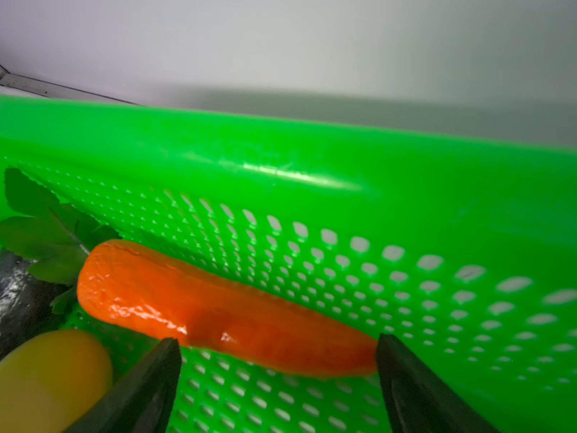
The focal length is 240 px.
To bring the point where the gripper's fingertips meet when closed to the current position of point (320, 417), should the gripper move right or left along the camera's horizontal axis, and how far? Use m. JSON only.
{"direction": "right", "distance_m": 0.021}

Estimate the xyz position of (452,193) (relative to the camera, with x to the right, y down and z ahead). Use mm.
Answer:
(29, -4, 46)

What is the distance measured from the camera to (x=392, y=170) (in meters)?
0.048

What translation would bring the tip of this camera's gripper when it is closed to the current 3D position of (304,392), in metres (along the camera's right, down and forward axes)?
(0.014, 0.029, 0.021)

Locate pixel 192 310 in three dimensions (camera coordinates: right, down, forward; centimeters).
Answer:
(-4.3, 3.9, 10.8)

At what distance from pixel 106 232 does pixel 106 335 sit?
5.8cm

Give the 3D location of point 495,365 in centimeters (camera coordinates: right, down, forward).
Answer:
(7.0, 4.7, 8.8)

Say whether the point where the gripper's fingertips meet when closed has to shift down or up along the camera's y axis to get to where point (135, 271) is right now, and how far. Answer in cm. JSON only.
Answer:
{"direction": "up", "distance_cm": 2.3}

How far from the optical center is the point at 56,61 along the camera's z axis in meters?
0.257

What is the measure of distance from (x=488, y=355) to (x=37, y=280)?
0.691 ft

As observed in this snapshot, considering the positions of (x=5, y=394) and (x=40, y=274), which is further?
(x=40, y=274)

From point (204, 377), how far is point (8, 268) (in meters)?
0.122

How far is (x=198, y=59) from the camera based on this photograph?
0.159 metres

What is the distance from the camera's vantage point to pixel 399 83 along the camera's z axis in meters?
0.118

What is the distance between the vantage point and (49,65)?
0.906ft

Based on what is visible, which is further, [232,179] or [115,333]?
[115,333]

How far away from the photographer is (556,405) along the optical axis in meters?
0.092

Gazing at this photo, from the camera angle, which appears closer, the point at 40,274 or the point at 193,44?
the point at 40,274

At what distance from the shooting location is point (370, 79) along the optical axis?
0.122 metres

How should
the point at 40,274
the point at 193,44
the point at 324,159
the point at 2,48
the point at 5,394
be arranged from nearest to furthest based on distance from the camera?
1. the point at 324,159
2. the point at 5,394
3. the point at 40,274
4. the point at 193,44
5. the point at 2,48

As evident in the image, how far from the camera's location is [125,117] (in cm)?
6.8

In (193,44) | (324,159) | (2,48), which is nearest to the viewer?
(324,159)

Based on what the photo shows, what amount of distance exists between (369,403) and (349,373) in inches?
0.74

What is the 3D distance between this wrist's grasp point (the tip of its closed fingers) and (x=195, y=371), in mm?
61

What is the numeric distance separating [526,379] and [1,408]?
190 mm

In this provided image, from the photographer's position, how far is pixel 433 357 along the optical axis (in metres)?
0.103
